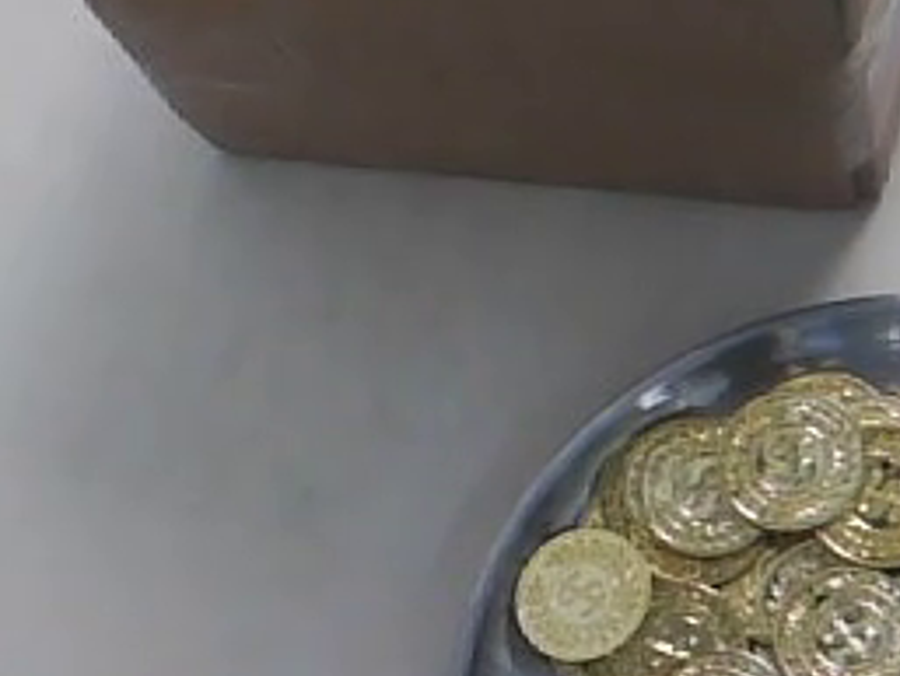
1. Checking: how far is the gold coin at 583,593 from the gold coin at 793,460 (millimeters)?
58 mm
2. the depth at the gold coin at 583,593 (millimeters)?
415 mm or so.
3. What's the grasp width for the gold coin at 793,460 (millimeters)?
Looks like 29 mm.
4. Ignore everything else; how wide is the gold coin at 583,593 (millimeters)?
The gold coin at 583,593: about 32 mm.
